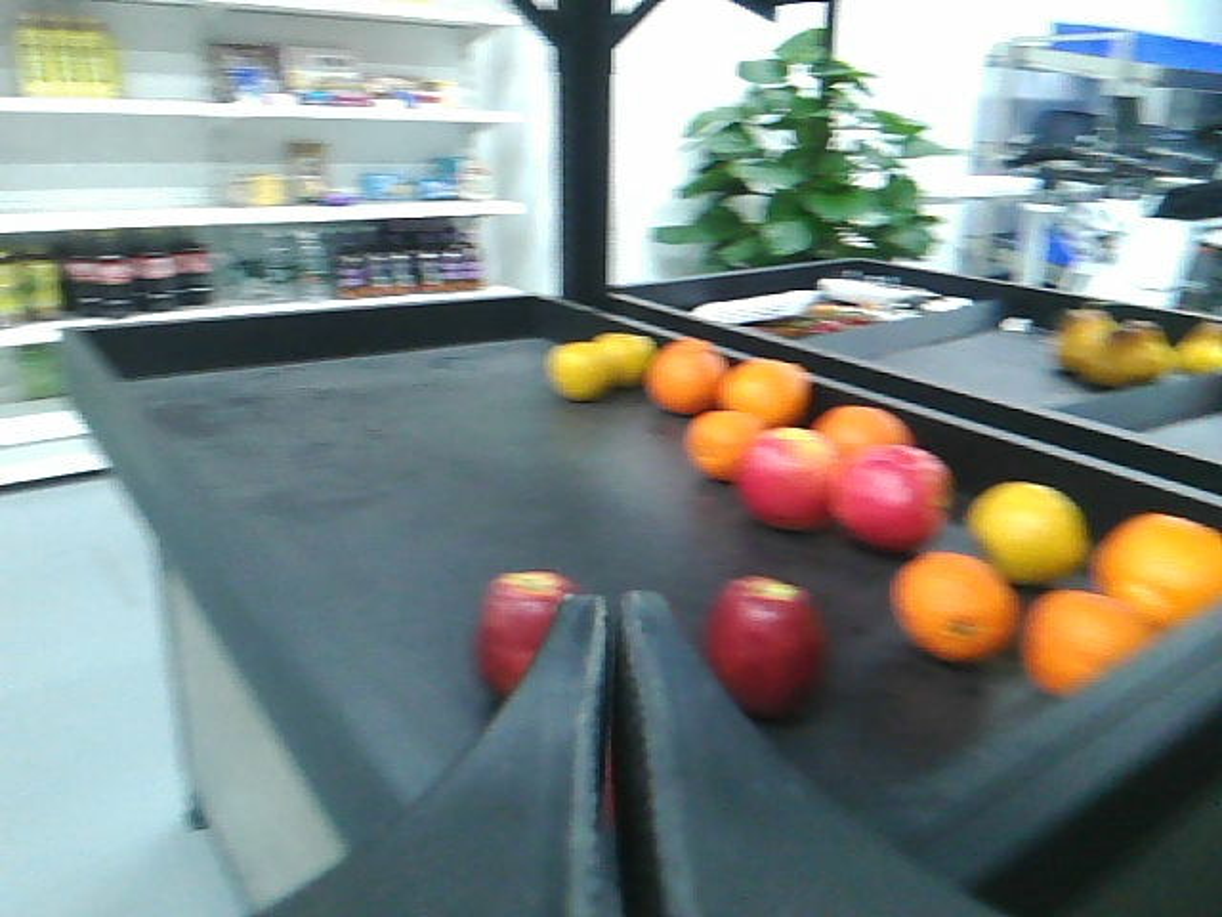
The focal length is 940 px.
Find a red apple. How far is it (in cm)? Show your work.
Position in the image: (766, 644)
Endpoints: (765, 577), (765, 717)
Span in pixels = 717 − 577 = 140 px
Real span ≈ 8.6 cm
Distance = focal length × real span / span in pixels = 940 × 8.6 / 140 = 57.7 cm
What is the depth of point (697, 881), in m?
0.061
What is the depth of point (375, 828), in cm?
46.8
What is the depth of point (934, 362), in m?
1.499
